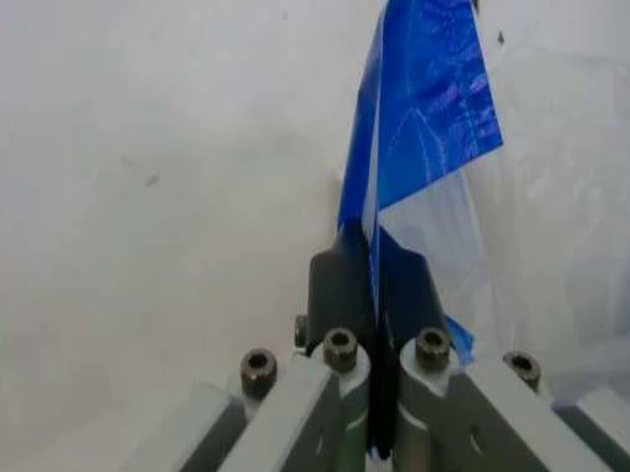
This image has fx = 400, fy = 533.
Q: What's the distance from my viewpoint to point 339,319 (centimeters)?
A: about 9.7 cm
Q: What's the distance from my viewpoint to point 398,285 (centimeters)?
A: about 10.8 cm
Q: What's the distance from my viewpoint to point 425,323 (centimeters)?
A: about 9.7 cm
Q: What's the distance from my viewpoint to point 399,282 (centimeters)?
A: about 10.8 cm
